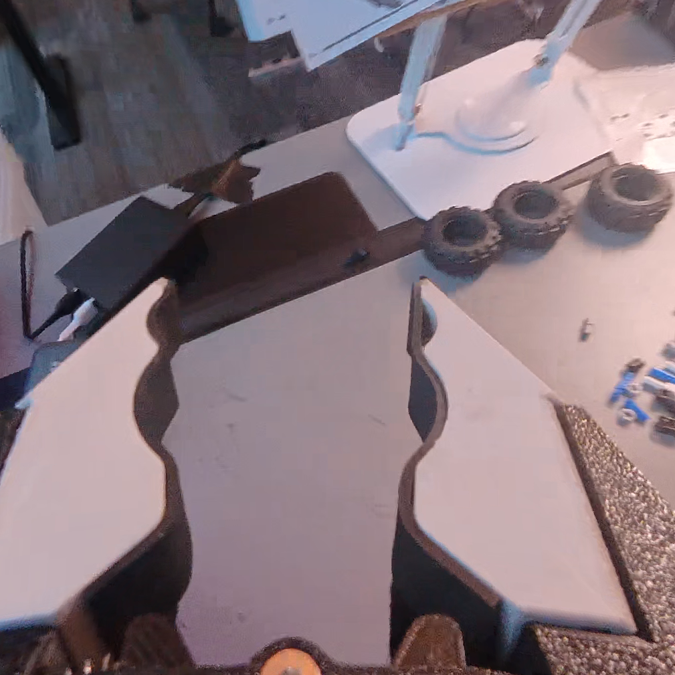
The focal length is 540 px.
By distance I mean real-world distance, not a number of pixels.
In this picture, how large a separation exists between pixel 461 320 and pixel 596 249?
1.106 ft

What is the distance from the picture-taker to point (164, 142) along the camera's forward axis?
164.1 cm

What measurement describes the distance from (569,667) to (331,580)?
0.27m

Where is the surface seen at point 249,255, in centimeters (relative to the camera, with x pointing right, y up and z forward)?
(-7.3, 6.8, 43.9)

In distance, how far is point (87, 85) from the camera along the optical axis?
1846mm

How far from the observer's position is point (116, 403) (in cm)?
9.0

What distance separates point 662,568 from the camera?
7.0cm

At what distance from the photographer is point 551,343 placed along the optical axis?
1.215 ft

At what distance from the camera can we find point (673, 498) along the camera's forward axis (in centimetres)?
31.2

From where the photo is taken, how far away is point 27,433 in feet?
0.27

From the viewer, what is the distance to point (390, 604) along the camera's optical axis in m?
0.29

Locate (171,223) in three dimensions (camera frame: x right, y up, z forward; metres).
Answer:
(-0.135, 0.092, 0.427)

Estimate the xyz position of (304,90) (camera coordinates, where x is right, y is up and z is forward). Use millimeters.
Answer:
(-111, 782, 1704)

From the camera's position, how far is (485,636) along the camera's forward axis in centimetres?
6.8
